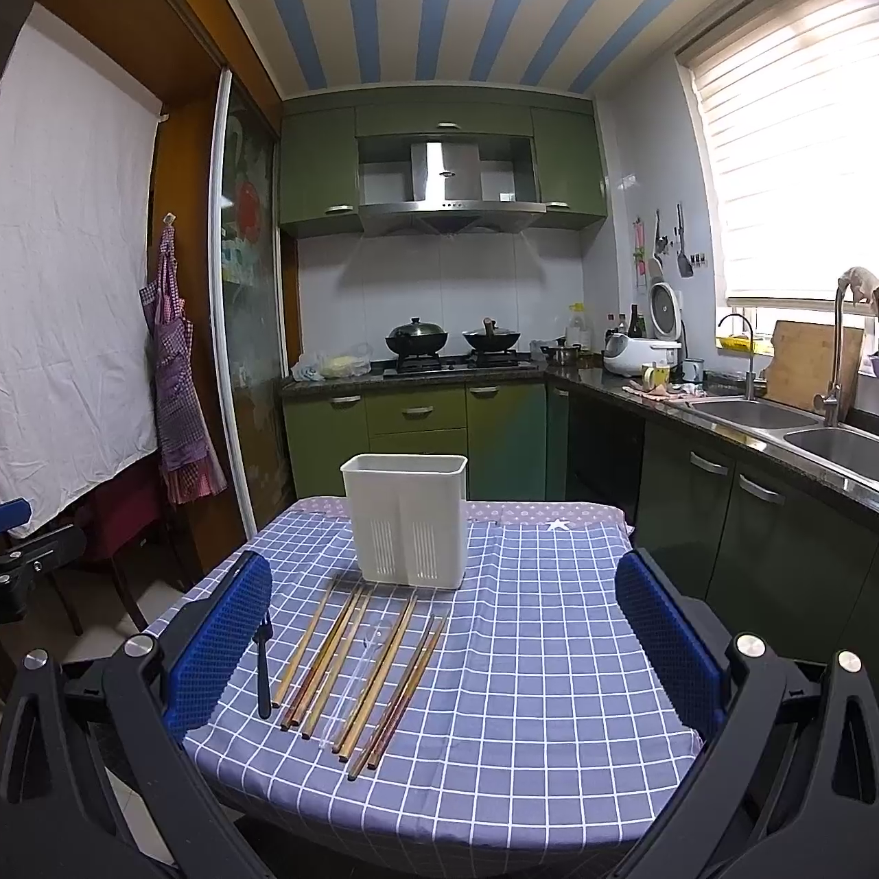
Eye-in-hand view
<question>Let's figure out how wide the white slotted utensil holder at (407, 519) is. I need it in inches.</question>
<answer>5.6 in</answer>
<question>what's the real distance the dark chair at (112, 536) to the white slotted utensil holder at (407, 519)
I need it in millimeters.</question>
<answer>1304 mm</answer>
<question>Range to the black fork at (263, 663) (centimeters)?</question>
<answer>37.2 cm</answer>
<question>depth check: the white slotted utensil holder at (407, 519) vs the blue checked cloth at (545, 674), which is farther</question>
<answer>The white slotted utensil holder</answer>
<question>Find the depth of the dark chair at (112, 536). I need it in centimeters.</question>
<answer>113.3 cm</answer>
